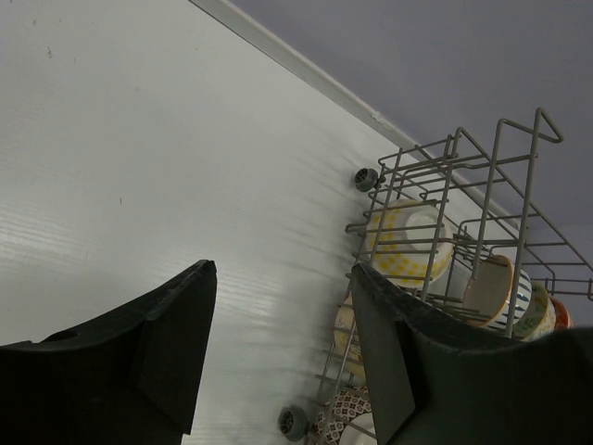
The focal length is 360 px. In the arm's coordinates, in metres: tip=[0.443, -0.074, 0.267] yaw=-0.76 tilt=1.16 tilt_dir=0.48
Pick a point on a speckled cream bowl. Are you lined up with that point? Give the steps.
Speckled cream bowl: pixel (398, 263)
Going straight down, the gripper lands at: (140, 280)
Gap right in the picture ≈ 0.276 m
Gap up in the picture ≈ 0.020 m
Picture right, in the arm's axes = (cos(yaw), sin(yaw)) = (cos(-0.76), sin(-0.76)) = (0.725, -0.689)
Picture up, in the arm's axes = (-sin(yaw), cos(yaw)) = (0.689, 0.725)
Move = gap right * picture right + gap up * picture up = 0.276 * (0.725, -0.689) + 0.020 * (0.689, 0.725) = (0.214, -0.176) m
Target = tip + move = (0.443, -0.074) + (0.214, -0.176) = (0.657, -0.250) m
Length of the move = sqrt(0.214^2 + (-0.176)^2) = 0.277 m
Lined up (within 0.02 m)? 0.277 >= 0.02, so no
